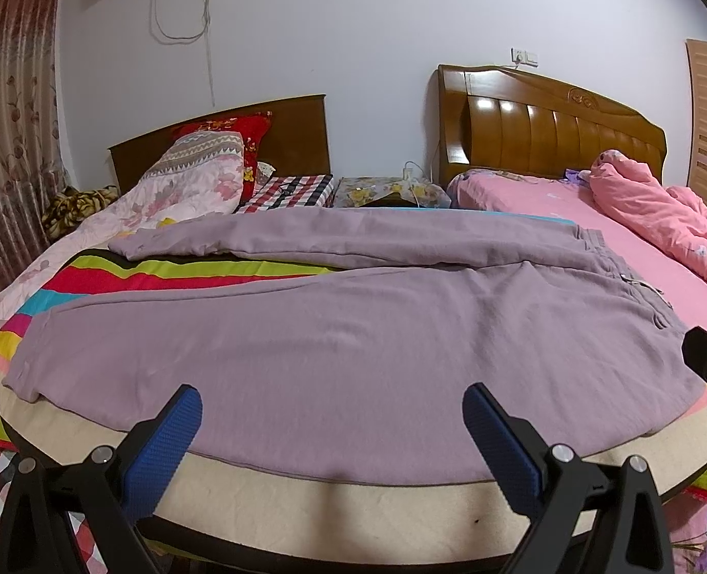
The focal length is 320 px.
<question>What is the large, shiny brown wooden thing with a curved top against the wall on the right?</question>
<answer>A bed headboard</answer>
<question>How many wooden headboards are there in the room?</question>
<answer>Two</answer>
<question>How far off is the spot at (169, 276) from whoever took this picture? Reply in plain English.</question>
<answer>The spot at (169, 276) sits about 0.227 m away.</answer>
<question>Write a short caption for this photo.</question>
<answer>Mauve trousers laid flat in a bedroom</answer>
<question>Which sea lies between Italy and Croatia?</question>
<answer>The Adriatic Sea lies between Italy and Croatia.</answer>
